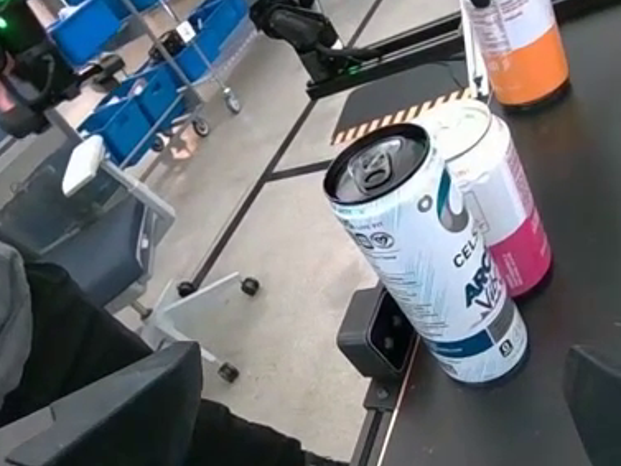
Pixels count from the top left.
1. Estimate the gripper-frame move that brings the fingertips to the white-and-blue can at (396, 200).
1.6 cm to the right, 0.2 cm up, 13.1 cm forward.
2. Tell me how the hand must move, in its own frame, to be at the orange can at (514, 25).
13.5 cm to the right, 8.9 cm up, 37.9 cm forward.
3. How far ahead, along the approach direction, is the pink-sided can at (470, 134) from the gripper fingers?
19.6 cm.
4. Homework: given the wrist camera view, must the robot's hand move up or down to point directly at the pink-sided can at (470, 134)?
Up.
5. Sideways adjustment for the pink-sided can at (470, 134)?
6.1 cm to the right.
